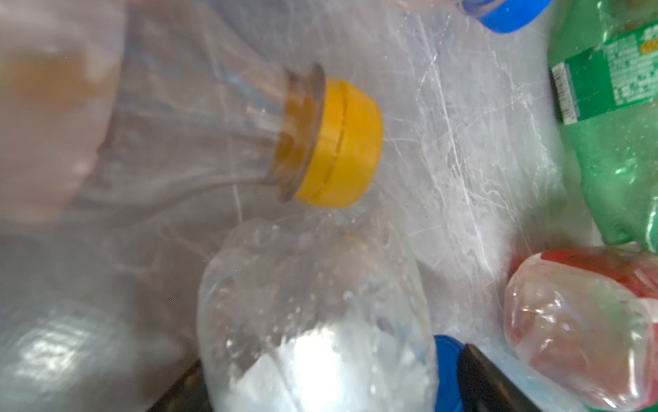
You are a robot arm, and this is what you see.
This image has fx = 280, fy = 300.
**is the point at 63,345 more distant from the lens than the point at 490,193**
Nope

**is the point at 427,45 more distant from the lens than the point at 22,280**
Yep

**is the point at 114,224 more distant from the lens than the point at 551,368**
Nope

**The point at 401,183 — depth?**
Around 0.122 meters

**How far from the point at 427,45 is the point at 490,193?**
Around 0.077 meters

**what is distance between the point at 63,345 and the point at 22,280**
Around 0.020 meters

